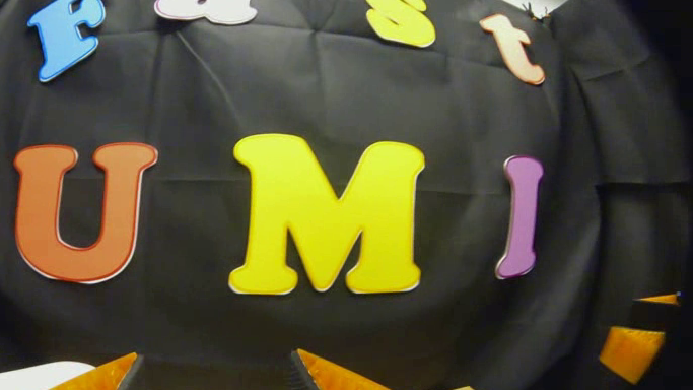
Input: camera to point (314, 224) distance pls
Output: 545 mm.
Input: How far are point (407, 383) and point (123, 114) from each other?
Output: 845 mm.
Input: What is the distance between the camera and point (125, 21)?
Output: 493 mm.
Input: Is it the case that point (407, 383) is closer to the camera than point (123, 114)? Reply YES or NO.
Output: NO.
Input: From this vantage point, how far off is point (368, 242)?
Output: 569 mm.
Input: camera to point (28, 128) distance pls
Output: 409 mm.
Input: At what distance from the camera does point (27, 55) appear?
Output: 417 mm.
